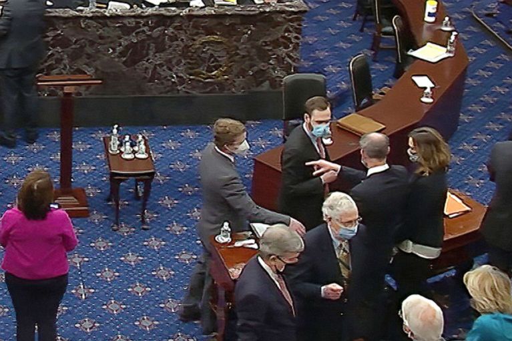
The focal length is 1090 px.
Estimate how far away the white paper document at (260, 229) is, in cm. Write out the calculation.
Edges: (249, 226), (269, 226)
Actual size ≈ 12.4 cm
Size in pixels = 269 - 249 = 20 px
Depth = focal length × actual size / size in pixels = 1090 × 12.4 / 20 = 675.8 cm
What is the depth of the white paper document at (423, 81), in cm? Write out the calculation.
Edges: (411, 77), (435, 86)
Actual size ≈ 22.5 cm
Size in pixels = √((435 - 411)² + (86 - 77)²) = 26 px
Depth = focal length × actual size / size in pixels = 1090 × 22.5 / 26 = 943.3 cm
